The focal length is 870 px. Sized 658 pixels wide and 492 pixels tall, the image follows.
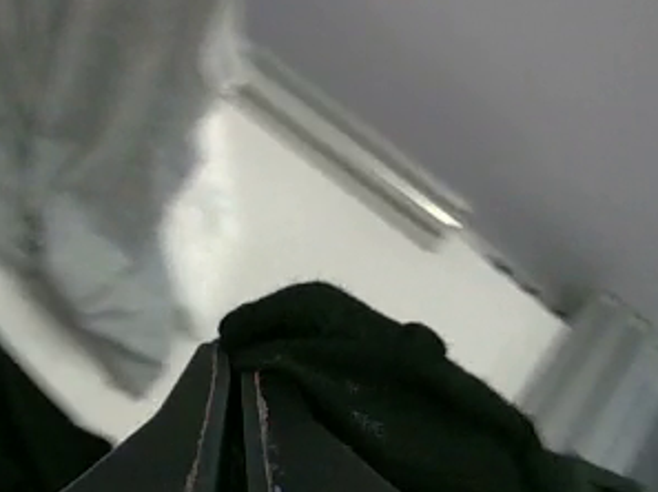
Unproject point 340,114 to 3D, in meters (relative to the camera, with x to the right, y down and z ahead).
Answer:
(0.008, -0.116, 0.775)

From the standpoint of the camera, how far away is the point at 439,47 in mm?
735

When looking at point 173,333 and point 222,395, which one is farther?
point 173,333

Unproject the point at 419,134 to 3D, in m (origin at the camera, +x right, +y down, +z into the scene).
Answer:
(0.080, -0.100, 0.797)

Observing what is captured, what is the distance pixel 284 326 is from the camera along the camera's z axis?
14.0 centimetres

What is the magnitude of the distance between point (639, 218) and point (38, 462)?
503mm

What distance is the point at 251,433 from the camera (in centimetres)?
10.6

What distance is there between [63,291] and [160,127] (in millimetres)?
127

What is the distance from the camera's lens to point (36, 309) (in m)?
0.586

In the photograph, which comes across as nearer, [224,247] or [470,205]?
[224,247]

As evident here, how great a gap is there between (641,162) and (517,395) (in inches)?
8.09

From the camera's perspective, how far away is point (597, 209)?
745 millimetres

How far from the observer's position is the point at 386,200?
75.7cm

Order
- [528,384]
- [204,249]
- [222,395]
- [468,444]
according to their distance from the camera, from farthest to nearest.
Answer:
[528,384], [204,249], [468,444], [222,395]

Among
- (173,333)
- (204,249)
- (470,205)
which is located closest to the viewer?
(173,333)

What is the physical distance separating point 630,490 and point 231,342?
0.417 m

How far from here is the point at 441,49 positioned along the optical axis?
0.737 m

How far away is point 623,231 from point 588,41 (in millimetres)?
169

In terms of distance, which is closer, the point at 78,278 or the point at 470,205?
the point at 78,278

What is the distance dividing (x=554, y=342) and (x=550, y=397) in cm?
6.0

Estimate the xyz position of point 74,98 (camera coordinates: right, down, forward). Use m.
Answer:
(-0.159, -0.092, 0.532)

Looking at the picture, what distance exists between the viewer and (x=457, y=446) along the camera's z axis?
15.3 cm

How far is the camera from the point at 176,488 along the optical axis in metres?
0.084
